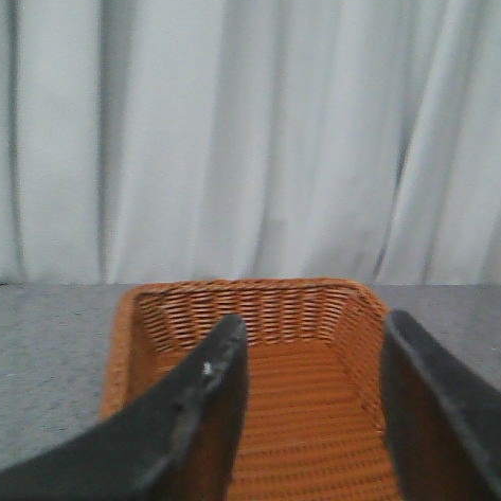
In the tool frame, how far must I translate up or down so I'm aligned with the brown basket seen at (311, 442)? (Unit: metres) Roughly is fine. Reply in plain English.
For the arm to point straight at the brown basket seen at (311, 442), its up/down shift in the gripper's own frame is 0.22 m down.

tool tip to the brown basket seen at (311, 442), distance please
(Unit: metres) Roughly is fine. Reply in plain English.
Measured at the fingertips, my distance to the brown basket seen at (311, 442) is 0.32 m.

